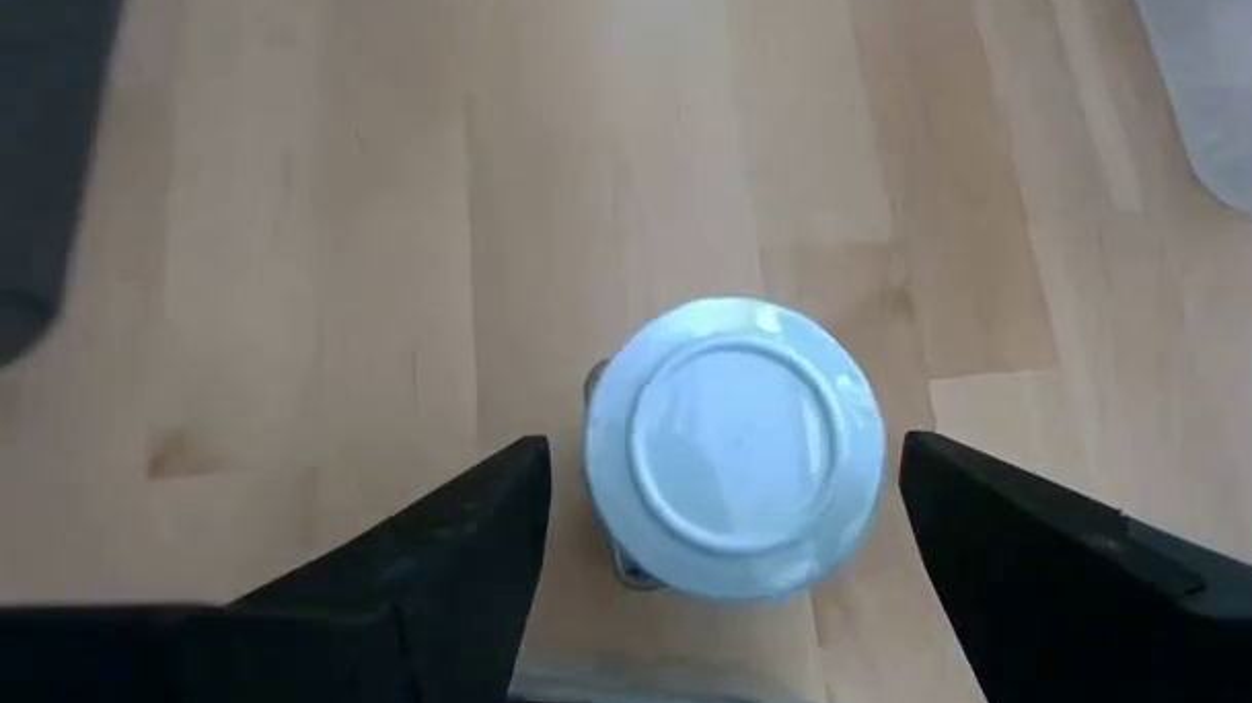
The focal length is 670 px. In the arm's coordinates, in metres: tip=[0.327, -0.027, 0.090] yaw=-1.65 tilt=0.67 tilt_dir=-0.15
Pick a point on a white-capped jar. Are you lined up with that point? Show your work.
White-capped jar: at (734, 447)
Spot straight below the gripper: (720, 468)
Offset right in the image ≈ 0.000 m
Offset up in the image ≈ 0.001 m
Image right, in the arm's axes = (cos(yaw), sin(yaw)) = (cos(-1.65), sin(-1.65)) = (-0.079, -0.997)
Image up, in the arm's axes = (-sin(yaw), cos(yaw)) = (0.997, -0.079)
Move = offset right × image right + offset up × image up = 0.000 × (-0.079, -0.997) + 0.001 × (0.997, -0.079) = (0.001, 0.000) m
New position = tip + move = (0.327, -0.027) + (0.001, 0.000) = (0.328, -0.027) m
Distance to move = √(0.001² + 0.000²) = 0.001 m
Lined up (within 0.02 m)? 0.001 < 0.02, so yes
